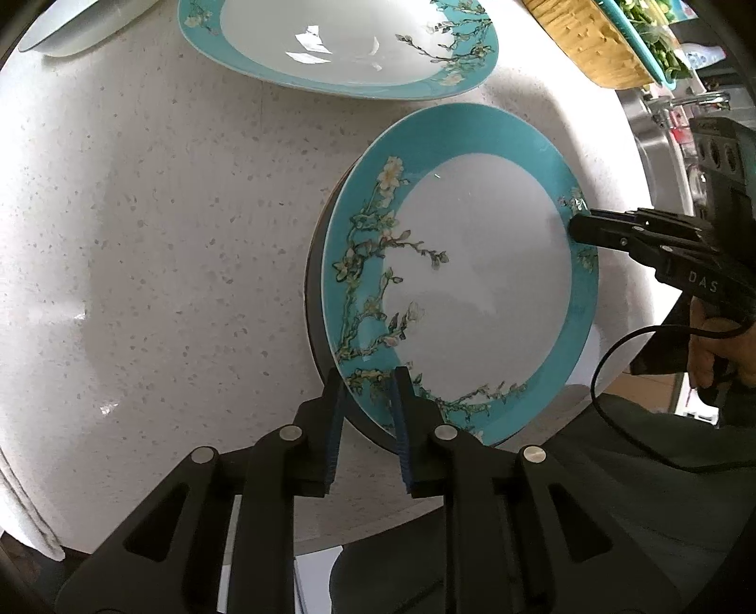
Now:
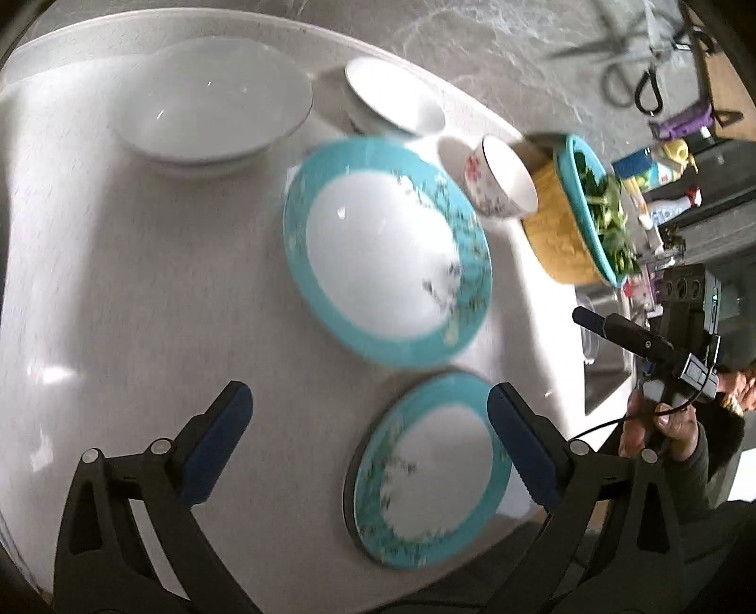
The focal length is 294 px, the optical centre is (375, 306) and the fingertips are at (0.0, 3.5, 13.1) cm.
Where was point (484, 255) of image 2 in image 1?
[478, 10]
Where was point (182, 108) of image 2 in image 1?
out of view
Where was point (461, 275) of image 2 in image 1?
[453, 31]
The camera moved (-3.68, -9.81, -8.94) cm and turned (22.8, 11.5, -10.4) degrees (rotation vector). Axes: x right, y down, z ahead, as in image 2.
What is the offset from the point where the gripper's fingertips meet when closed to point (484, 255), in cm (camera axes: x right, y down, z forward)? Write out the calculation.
Same point in image 1: (478, 10)
Lens distortion: too large to triangulate
Estimated depth ≈ 31.4 cm
Right of the camera ≈ 12.3 cm
Down from the camera ≈ -5.8 cm
Offset = (right, down, depth) - fingertips = (12.3, -5.8, 31.4) - (0.0, 3.5, 13.1) = (12.3, -9.3, 18.3) cm
Is that point where the fingertips would close? no
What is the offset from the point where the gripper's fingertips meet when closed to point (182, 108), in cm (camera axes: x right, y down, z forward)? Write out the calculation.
Same point in image 1: out of view, so can't triangulate
Estimated depth ≈ 15.8 cm
Right of the camera ≈ -15.9 cm
Down from the camera ≈ -16.3 cm
Offset = (right, down, depth) - fingertips = (-15.9, -16.3, 15.8) - (0.0, 3.5, 13.1) = (-15.9, -19.8, 2.7) cm
Is that point where the fingertips would close? no
